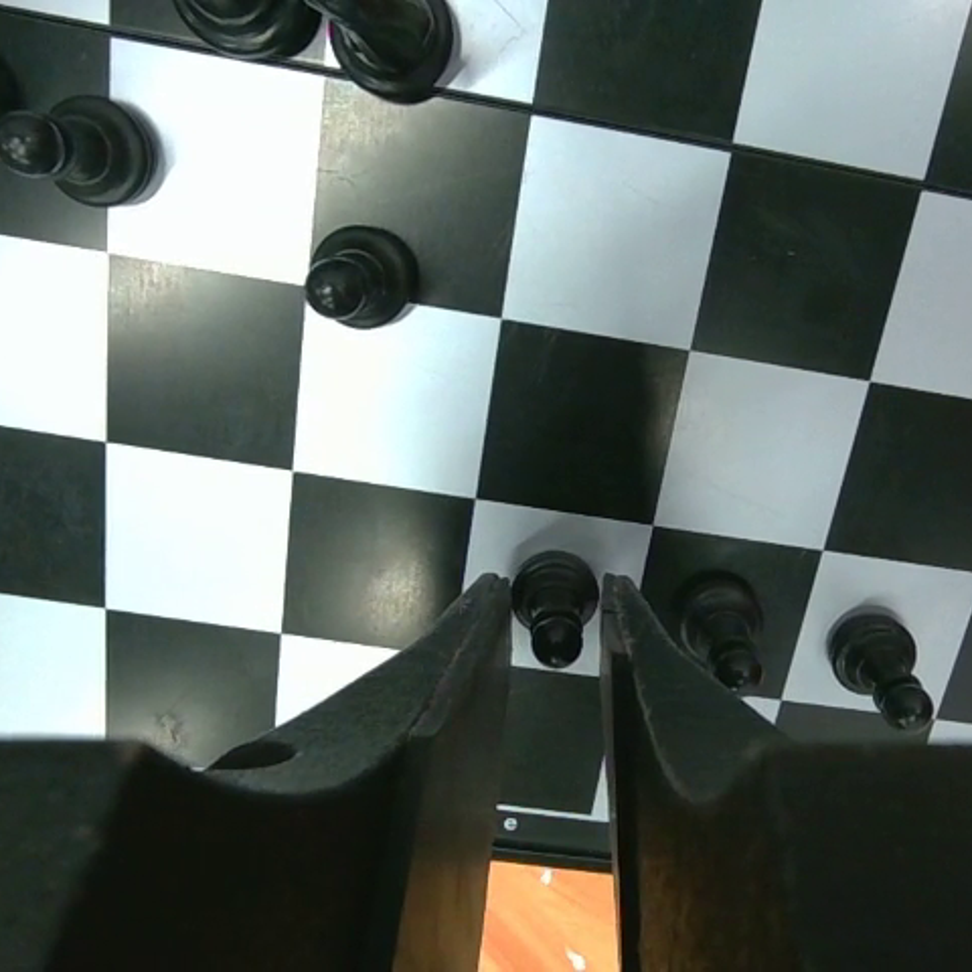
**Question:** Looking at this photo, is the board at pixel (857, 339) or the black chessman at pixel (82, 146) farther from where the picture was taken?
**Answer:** board

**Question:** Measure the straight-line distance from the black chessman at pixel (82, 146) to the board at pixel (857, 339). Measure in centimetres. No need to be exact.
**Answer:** 12

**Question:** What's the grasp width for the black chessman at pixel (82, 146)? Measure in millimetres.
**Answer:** 20

